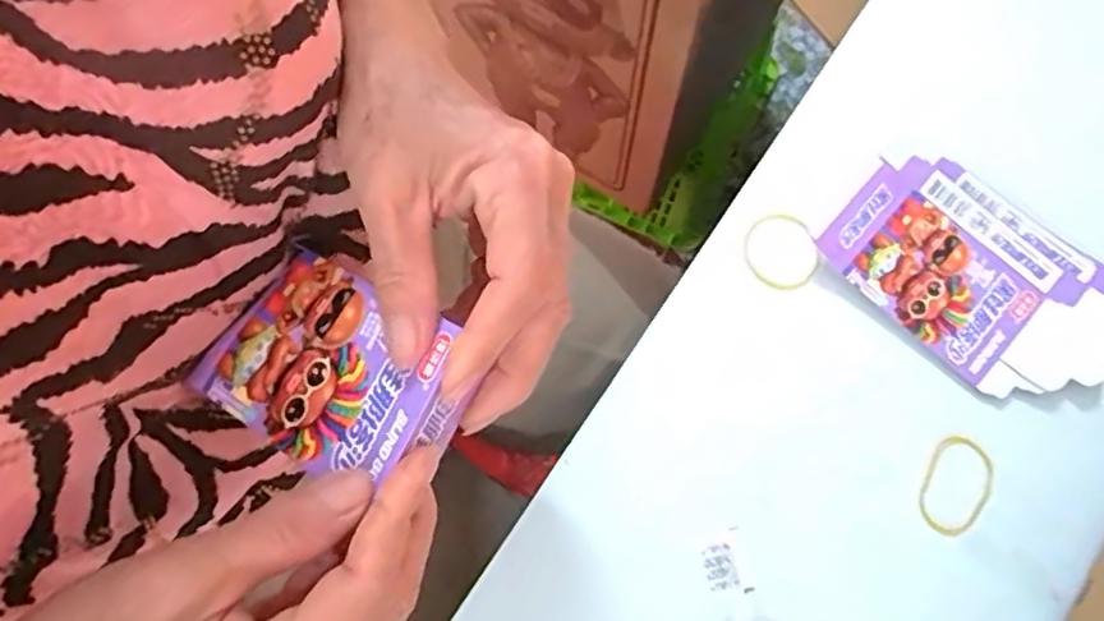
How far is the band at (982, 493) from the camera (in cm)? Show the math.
Edges: (955, 435), (955, 536)
Actual size ≈ 5.2 cm
Apparent size = 536 - 435 = 101 px
Focal length ≈ 750 px
Depth = focal length × actual size / apparent size = 750 × 5.2 / 101 = 38.6 cm
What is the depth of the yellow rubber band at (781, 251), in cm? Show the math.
Edges: (742, 254), (820, 254)
Actual size ≈ 4.3 cm
Apparent size = 820 - 742 = 78 px
Depth = focal length × actual size / apparent size = 750 × 4.3 / 78 = 41.3 cm
